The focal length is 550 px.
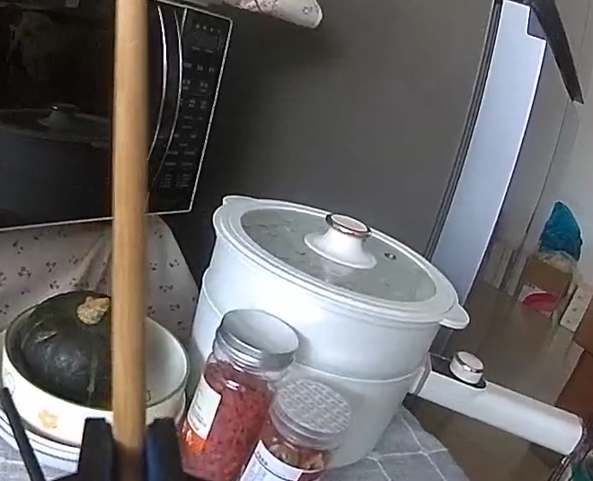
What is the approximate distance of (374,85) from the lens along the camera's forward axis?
2.292ft

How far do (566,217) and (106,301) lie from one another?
8.225 feet

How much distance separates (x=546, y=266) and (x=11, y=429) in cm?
252.9

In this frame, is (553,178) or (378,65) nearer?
(378,65)

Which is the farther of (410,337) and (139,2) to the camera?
(410,337)

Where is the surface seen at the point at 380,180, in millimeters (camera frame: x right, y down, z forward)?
(111, -77, 711)

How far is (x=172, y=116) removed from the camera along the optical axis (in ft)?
1.852

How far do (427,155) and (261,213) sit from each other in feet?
0.863

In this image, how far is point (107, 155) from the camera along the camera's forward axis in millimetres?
530

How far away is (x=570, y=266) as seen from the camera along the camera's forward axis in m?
2.414

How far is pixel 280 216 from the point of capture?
536mm

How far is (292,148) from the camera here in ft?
2.532

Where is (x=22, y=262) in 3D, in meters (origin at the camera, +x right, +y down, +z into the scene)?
(-0.282, 0.020, 0.524)

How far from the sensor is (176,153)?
594 millimetres

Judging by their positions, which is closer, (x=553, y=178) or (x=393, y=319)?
(x=393, y=319)

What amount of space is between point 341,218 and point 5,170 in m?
0.301

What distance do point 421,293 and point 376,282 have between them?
46mm

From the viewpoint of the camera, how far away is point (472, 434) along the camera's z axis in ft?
3.948

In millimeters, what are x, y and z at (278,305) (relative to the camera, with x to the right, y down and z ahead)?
(-13, 47, 405)

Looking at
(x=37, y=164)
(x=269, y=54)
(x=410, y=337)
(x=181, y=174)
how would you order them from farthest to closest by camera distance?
1. (x=269, y=54)
2. (x=181, y=174)
3. (x=37, y=164)
4. (x=410, y=337)

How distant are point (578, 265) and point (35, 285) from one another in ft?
8.486

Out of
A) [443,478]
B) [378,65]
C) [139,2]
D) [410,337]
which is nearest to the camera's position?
[139,2]

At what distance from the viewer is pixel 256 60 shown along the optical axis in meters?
0.785
